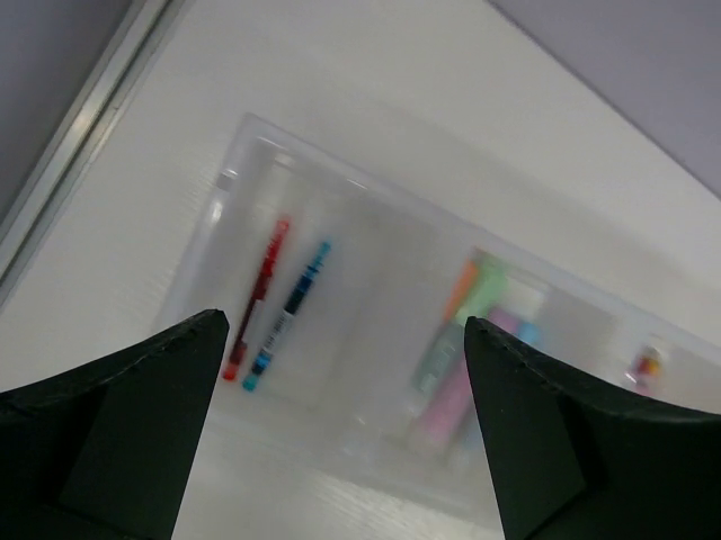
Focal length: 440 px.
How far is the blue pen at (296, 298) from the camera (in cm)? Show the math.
Physical size: about 11.5 cm
Opposite edges: (246, 390), (327, 242)
Size in pixels = sqrt((327 - 246)^2 + (390 - 242)^2) = 169 px
Depth = focal length * physical size / size in pixels = 440 * 11.5 / 169 = 29.9 cm
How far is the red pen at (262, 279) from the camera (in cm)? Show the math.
Physical size: about 11.7 cm
Opposite edges: (228, 380), (285, 216)
Size in pixels = sqrt((285 - 228)^2 + (380 - 216)^2) = 174 px
Depth = focal length * physical size / size in pixels = 440 * 11.7 / 174 = 29.6 cm
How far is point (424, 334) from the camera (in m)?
0.314
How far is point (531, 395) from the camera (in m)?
0.091
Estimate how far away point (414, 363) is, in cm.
31.4
